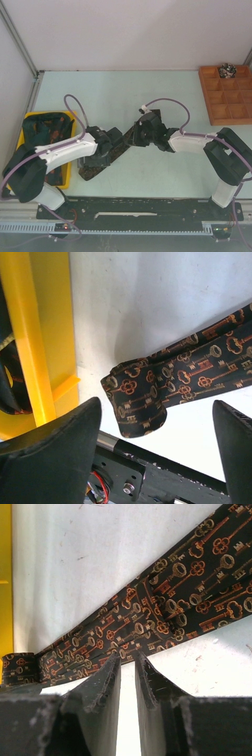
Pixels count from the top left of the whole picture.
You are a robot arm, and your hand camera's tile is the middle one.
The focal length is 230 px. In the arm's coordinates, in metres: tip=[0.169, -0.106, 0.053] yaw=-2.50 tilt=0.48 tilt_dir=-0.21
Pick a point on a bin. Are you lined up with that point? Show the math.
Bin: pixel (31, 330)
Where the gripper would land: (155, 403)
Offset right in the image ≈ -0.075 m
Offset up in the image ≈ 0.046 m
Image right, in the arm's axes = (cos(yaw), sin(yaw)) = (cos(-2.50), sin(-2.50)) = (-0.801, -0.598)
Image up, in the arm's axes = (-sin(yaw), cos(yaw)) = (0.598, -0.801)
Move = offset right × image right + offset up × image up = -0.075 × (-0.801, -0.598) + 0.046 × (0.598, -0.801) = (0.088, 0.008) m
Goal = tip + move = (0.169, -0.106) + (0.088, 0.008) = (0.257, -0.098) m
Distance to move = √(0.088² + 0.008²) = 0.088 m
Lined up (within 0.02 m)? 0.088 ≥ 0.02, so no
